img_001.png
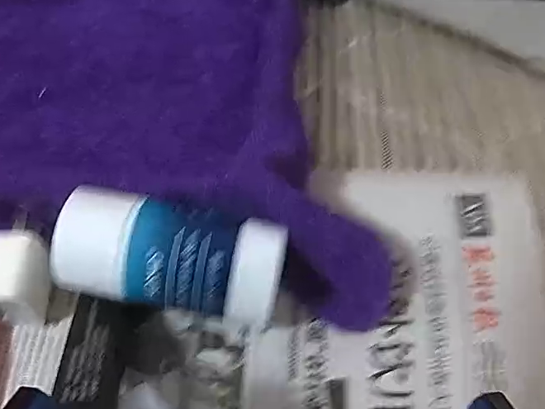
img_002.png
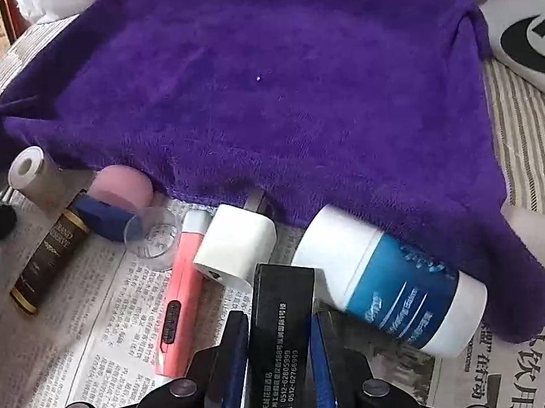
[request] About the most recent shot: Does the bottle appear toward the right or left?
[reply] right
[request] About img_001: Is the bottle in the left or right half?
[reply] left
